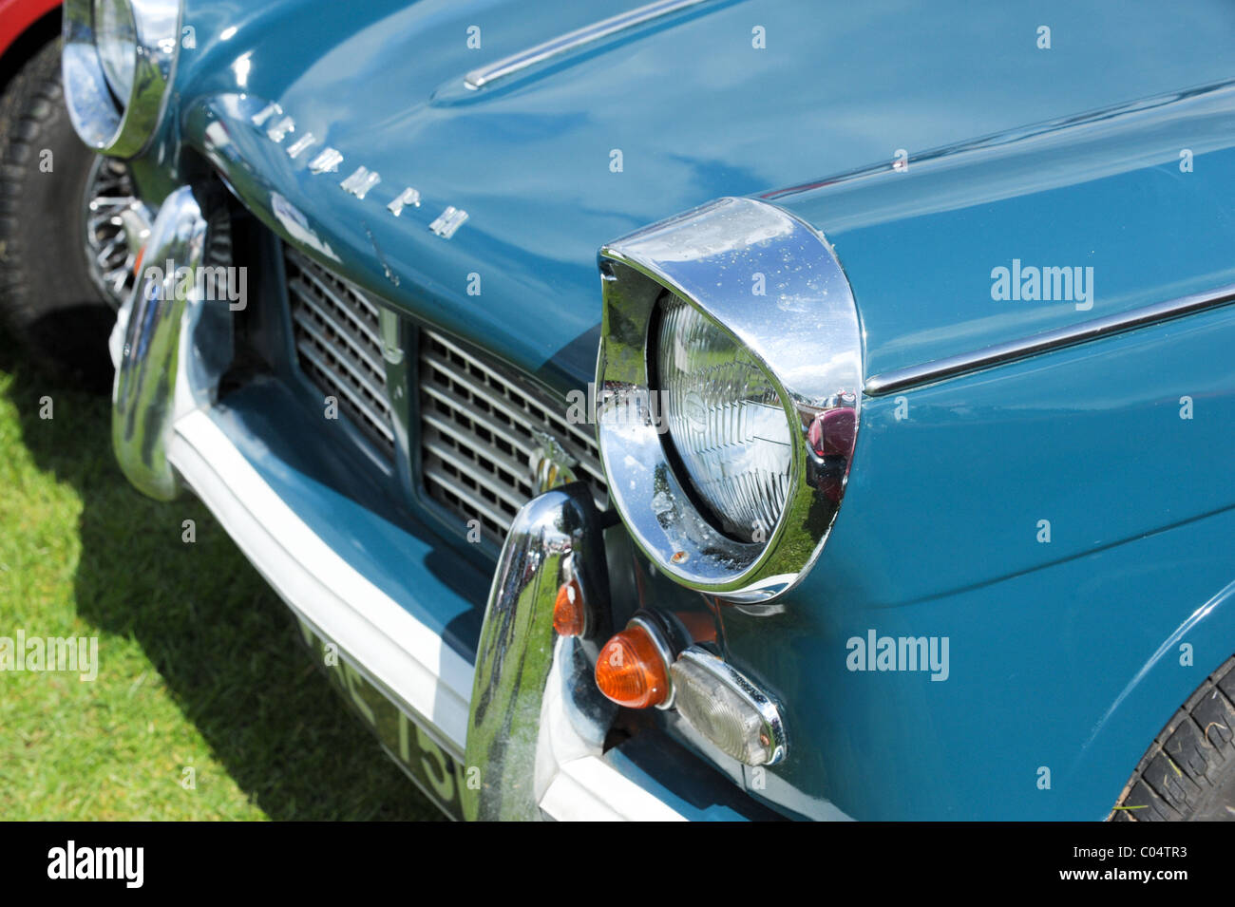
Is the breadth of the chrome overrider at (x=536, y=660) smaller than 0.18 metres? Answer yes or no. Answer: yes
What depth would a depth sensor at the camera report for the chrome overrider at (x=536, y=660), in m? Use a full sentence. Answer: Judging by eye, the chrome overrider at (x=536, y=660) is 1.27 metres from the camera.
